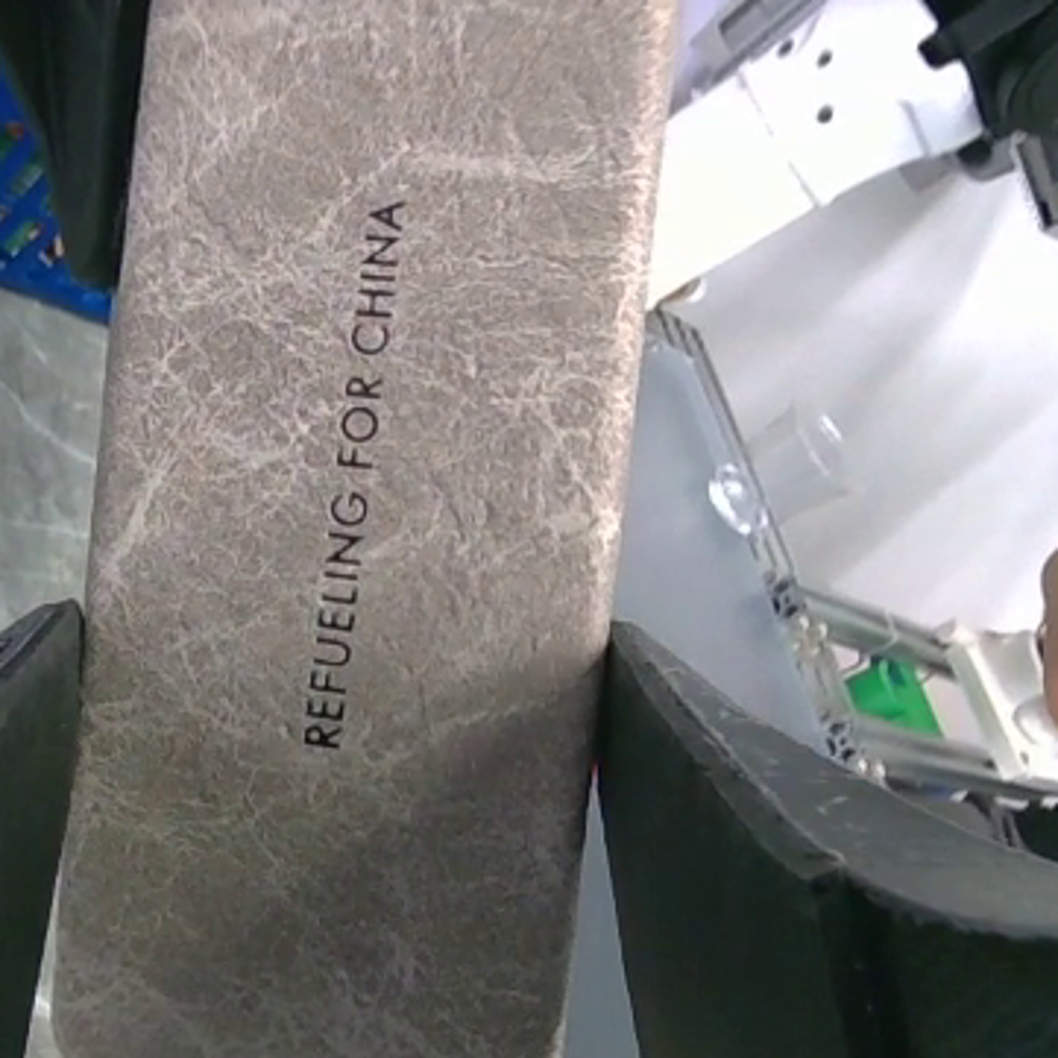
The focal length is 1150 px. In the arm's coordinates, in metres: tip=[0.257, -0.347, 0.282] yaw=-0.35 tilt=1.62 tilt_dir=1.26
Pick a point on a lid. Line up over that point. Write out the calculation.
Lid: at (373, 470)
Going straight down, the gripper lands at: (349, 641)
Gap right in the image: about -0.013 m, after correcting for the viewing angle (in raw pixels, the point is right of the landing spot)
Gap up in the image: about 0.005 m
Image right, in the arm's axes = (cos(yaw), sin(yaw)) = (cos(-0.35), sin(-0.35)) = (0.939, -0.343)
Image up, in the arm's axes = (-sin(yaw), cos(yaw)) = (0.343, 0.939)
Move = gap right * image right + gap up * image up = -0.013 * (0.939, -0.343) + 0.005 * (0.343, 0.939) = (-0.010, 0.009) m
Goal = tip + move = (0.257, -0.347) + (-0.010, 0.009) = (0.247, -0.338) m
Distance to move = sqrt((-0.010)^2 + 0.009^2) = 0.013 m
Lined up to begin with (within 0.02 m)? 0.013 < 0.02, so yes
